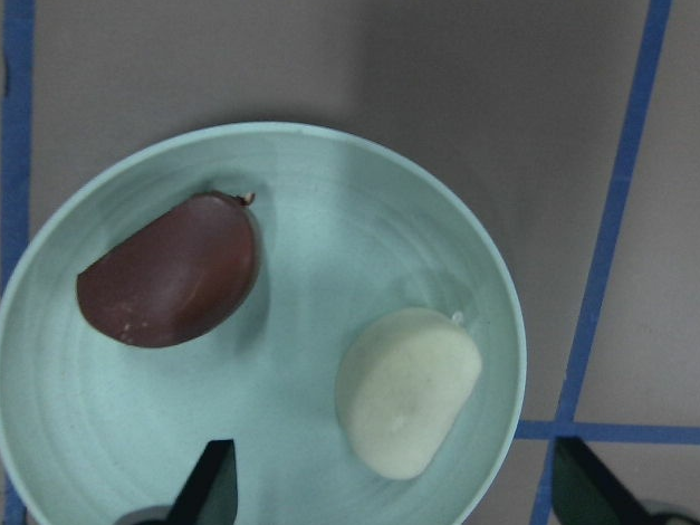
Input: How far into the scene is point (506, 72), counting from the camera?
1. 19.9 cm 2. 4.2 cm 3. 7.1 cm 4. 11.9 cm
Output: 1.
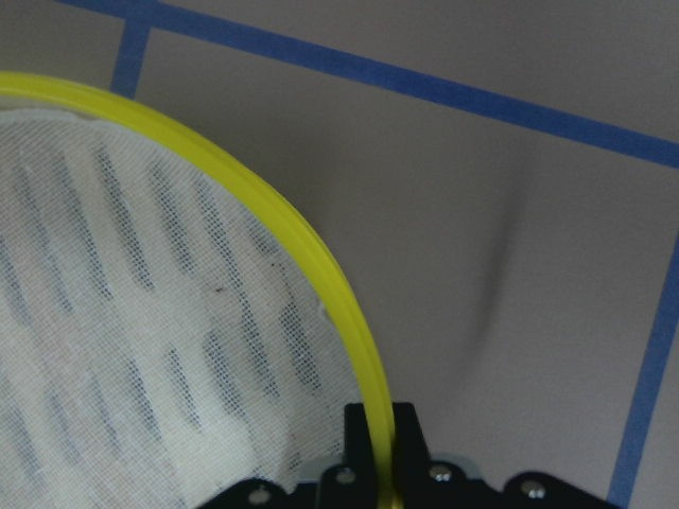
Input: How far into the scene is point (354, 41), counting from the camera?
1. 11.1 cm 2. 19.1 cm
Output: 2.
